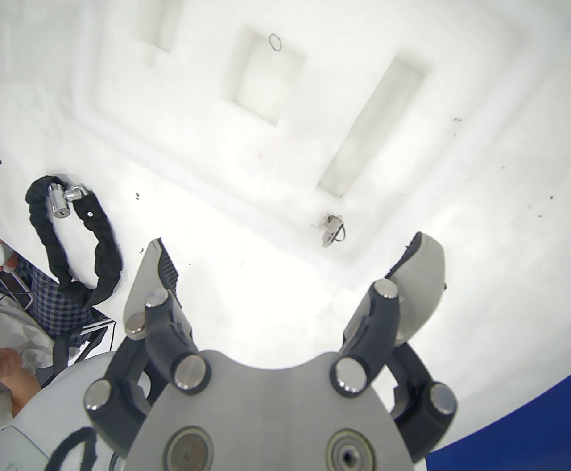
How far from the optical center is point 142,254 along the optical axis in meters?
0.30

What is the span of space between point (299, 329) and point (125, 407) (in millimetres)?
230

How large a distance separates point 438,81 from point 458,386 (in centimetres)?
32.1

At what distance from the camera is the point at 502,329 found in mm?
189

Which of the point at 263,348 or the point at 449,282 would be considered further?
the point at 263,348

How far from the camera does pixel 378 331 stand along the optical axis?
7.0 centimetres

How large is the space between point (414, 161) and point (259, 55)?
12.8cm

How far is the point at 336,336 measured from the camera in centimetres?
25.4

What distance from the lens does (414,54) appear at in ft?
0.38

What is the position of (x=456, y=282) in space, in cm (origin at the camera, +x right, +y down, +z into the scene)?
(16.7, 5.1, 18.8)

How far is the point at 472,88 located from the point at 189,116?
19.5 cm

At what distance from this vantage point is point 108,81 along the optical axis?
6.94 inches

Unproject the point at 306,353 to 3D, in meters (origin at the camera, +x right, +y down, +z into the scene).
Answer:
(0.038, 0.170, 0.281)

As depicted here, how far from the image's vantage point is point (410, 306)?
78 millimetres

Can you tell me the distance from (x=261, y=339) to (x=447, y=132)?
11.98 inches

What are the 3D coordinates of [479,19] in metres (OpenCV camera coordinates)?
(0.112, -0.115, 0.098)

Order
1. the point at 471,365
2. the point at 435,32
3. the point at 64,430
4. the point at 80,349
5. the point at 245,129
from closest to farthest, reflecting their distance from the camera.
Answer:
the point at 435,32, the point at 245,129, the point at 471,365, the point at 64,430, the point at 80,349

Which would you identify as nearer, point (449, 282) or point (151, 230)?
point (449, 282)

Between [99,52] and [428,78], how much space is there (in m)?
0.26

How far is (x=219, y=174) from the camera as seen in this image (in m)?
0.18

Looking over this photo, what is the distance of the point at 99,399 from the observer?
0.204 feet

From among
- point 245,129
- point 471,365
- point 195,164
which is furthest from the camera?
point 471,365
